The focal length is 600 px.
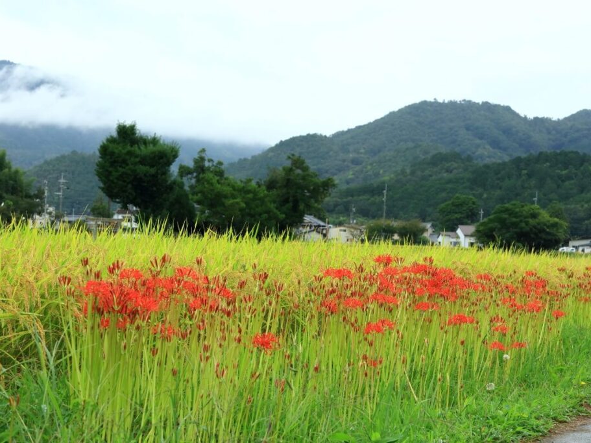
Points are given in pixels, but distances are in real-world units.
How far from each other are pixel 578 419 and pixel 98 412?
409cm

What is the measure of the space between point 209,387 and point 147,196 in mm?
39748

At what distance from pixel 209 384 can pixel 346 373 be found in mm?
1203

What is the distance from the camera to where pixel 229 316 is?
356cm

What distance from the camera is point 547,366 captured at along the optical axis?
21.4 feet

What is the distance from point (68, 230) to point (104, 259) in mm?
2008

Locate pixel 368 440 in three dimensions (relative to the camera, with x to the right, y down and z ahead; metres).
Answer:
(0.46, 1.37, 3.77)

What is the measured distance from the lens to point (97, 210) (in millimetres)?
79635

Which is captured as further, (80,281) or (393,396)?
(393,396)

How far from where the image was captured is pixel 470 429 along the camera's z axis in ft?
14.0

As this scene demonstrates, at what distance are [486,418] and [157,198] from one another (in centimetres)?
3907

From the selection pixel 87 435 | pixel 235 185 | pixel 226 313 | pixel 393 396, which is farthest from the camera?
pixel 235 185

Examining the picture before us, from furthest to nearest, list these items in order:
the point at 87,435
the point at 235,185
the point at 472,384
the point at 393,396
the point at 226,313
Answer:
the point at 235,185
the point at 472,384
the point at 393,396
the point at 226,313
the point at 87,435

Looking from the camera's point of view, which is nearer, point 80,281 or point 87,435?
point 87,435

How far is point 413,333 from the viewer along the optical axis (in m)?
5.54

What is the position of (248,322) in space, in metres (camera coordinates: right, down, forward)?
(-0.36, 0.76, 4.51)

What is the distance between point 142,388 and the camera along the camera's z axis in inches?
127

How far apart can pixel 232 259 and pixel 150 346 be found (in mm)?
3310

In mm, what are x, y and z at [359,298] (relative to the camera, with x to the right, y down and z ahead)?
(520, 626, 4864)

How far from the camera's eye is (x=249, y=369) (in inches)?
152

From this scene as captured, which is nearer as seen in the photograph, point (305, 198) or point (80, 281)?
point (80, 281)

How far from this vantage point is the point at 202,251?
22.6 ft

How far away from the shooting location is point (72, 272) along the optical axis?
4769 millimetres
